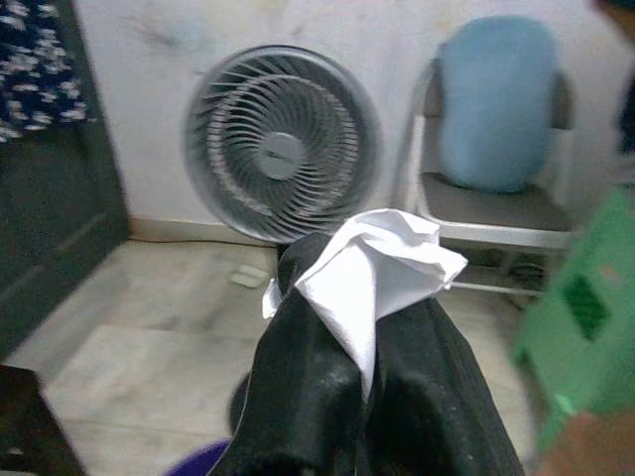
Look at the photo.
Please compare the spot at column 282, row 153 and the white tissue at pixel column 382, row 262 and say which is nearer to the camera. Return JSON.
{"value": "white tissue at pixel column 382, row 262"}
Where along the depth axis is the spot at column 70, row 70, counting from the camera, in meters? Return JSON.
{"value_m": 1.036}
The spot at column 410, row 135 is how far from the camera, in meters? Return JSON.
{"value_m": 1.234}
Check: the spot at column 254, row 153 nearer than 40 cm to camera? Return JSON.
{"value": false}
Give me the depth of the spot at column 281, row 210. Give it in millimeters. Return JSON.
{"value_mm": 561}
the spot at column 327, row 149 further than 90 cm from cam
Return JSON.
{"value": false}
